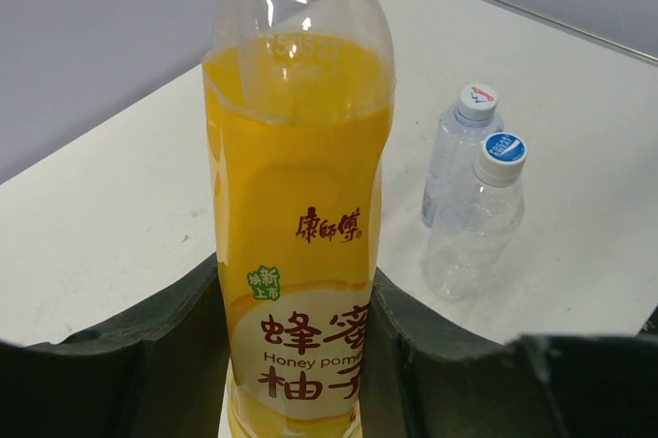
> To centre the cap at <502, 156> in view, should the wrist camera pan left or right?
right
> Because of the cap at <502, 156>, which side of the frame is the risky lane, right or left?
right
